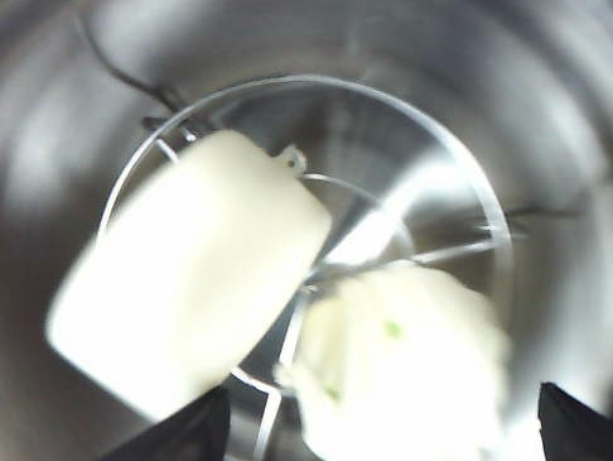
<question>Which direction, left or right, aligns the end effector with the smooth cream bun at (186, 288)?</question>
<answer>Left</answer>
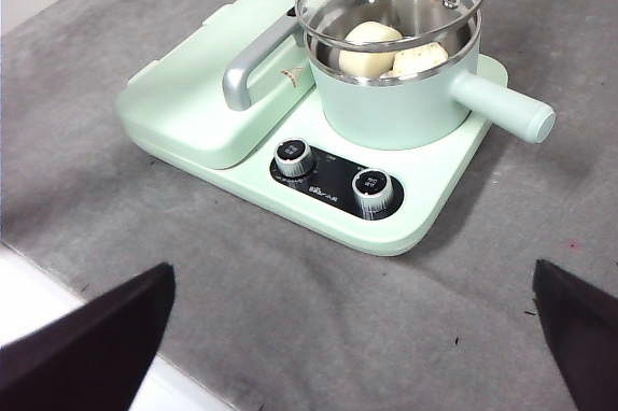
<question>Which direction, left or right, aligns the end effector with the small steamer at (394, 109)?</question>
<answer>Right</answer>
